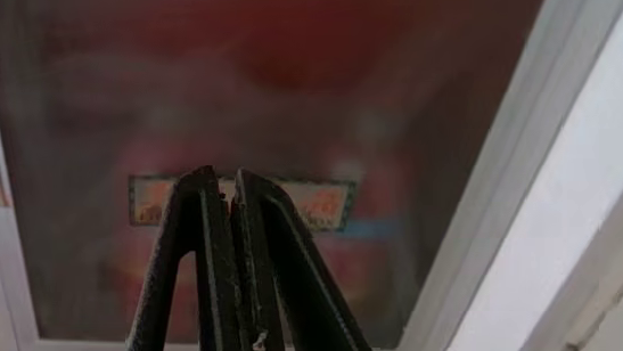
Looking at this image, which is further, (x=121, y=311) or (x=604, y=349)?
(x=121, y=311)

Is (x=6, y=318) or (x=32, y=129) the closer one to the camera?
(x=32, y=129)

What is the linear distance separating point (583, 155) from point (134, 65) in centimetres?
48.7

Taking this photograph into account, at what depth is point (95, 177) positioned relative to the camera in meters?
0.871

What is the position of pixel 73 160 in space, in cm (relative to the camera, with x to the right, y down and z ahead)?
(-28.0, -2.0, 84.6)

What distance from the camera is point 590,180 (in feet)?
2.766

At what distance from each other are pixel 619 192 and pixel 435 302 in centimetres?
38.1

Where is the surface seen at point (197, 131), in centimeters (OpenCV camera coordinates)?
(-13.0, -5.0, 84.1)

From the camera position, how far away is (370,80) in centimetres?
82.0

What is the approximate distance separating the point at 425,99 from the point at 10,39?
44.8cm

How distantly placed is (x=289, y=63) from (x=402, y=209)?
27.3 centimetres

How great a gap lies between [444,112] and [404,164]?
0.083 meters

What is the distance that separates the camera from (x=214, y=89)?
0.803 metres

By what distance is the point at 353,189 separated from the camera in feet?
3.054

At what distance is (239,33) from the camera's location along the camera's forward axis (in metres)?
0.758

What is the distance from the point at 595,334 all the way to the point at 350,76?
0.387m

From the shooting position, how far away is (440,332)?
3.809ft

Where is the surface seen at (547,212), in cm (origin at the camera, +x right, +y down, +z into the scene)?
(26.8, 4.4, 93.0)

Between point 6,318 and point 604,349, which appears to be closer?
point 604,349

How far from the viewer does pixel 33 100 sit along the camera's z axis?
0.782 m

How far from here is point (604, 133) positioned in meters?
0.824
